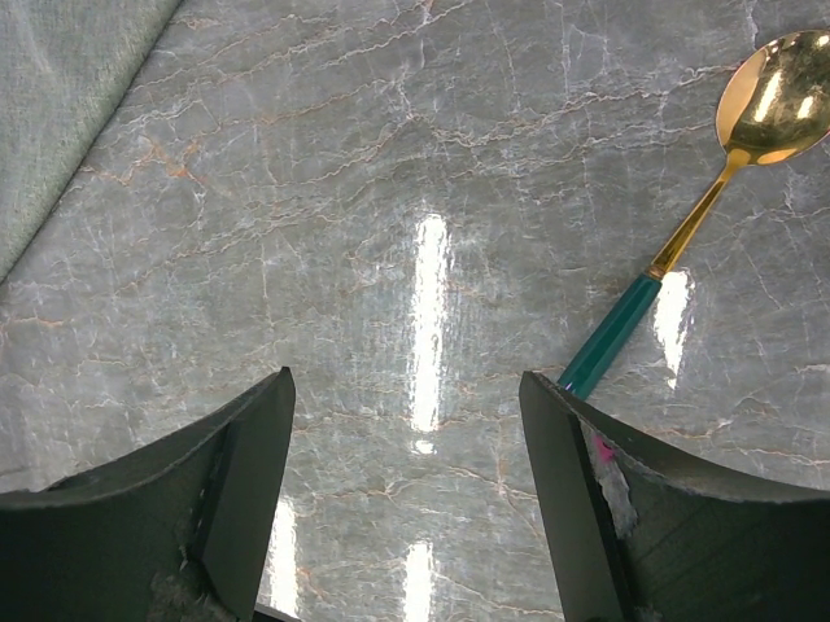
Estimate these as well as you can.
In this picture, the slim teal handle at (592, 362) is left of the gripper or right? right
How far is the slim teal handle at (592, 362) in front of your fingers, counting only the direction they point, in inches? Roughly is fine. 2 in forward.
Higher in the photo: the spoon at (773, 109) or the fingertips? In the photo, the spoon at (773, 109) appears higher than the fingertips.
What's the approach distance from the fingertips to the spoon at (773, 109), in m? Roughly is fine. Approximately 0.09 m.
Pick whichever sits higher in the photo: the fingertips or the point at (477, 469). The fingertips are higher in the photo.
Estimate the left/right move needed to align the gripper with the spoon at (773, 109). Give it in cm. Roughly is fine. 13 cm to the right, approximately.
